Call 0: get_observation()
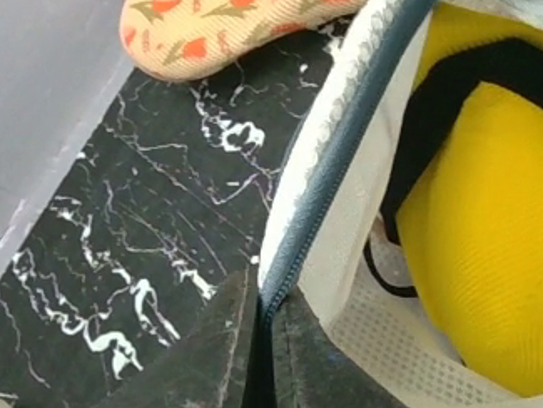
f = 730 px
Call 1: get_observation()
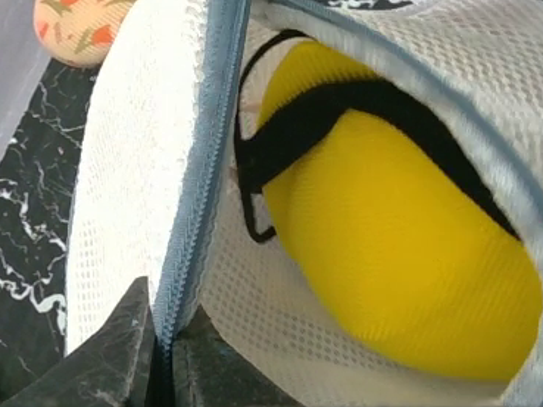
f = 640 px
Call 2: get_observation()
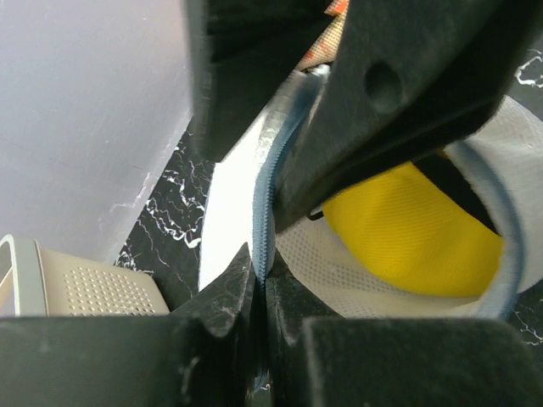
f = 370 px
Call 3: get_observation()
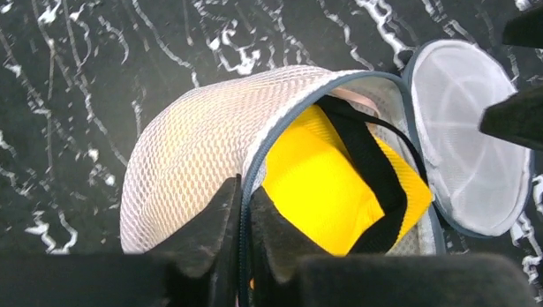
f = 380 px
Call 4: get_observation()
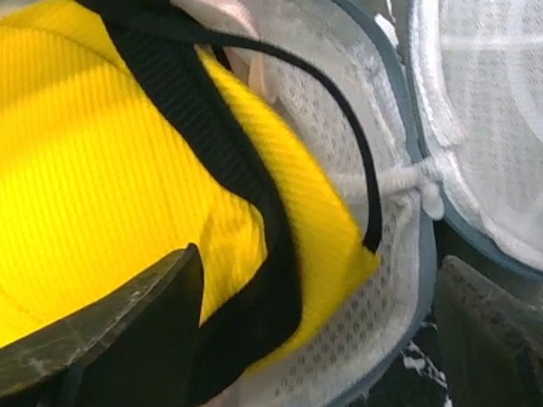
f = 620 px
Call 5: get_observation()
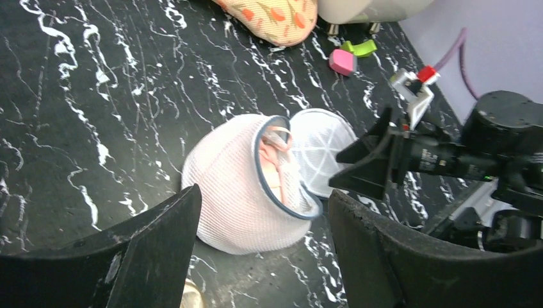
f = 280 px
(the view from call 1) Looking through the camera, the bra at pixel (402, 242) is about 20.0 cm away.
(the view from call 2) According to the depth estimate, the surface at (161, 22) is 55.0 cm from the camera.
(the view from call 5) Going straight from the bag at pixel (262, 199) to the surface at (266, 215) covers 2.0 cm.
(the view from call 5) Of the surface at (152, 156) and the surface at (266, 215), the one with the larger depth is the surface at (152, 156).
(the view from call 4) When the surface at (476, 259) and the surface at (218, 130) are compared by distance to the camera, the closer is the surface at (218, 130).
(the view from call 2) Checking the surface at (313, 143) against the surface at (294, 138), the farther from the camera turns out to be the surface at (294, 138).
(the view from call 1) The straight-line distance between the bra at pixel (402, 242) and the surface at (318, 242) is 2.7 cm.
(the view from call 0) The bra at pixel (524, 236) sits 18.2 cm from the camera.
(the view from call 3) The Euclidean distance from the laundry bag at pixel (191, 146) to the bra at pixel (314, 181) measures 6.8 cm.
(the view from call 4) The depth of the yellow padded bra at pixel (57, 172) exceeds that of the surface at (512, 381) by 8.0 cm.
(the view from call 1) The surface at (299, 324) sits 21.0 cm from the camera.
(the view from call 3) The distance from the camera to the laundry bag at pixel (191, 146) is 17.5 cm.
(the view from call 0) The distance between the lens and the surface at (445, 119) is 19.0 cm.
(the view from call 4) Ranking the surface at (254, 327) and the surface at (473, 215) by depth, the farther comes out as the surface at (473, 215).
